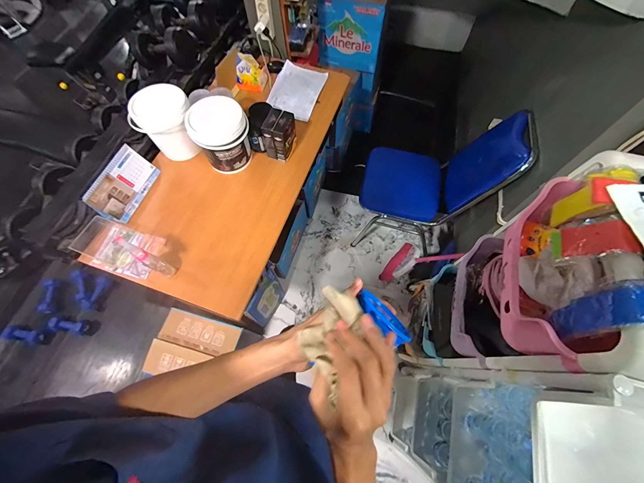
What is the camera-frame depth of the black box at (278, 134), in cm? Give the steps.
Edge pixels: (278, 109), (278, 160)
True size across the view ≈ 20.3 cm
Size in the image = 160 - 109 = 51 px
Focal length ≈ 280 px
Distance from the camera = focal length · true size / size in the image = 280 · 20.3 / 51 = 111.5 cm
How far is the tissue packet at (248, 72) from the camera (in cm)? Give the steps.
Edge pixels: (248, 54), (248, 91)
True size across the view ≈ 17.8 cm
Size in the image = 91 - 54 = 37 px
Distance from the camera = focal length · true size / size in the image = 280 · 17.8 / 37 = 134.7 cm
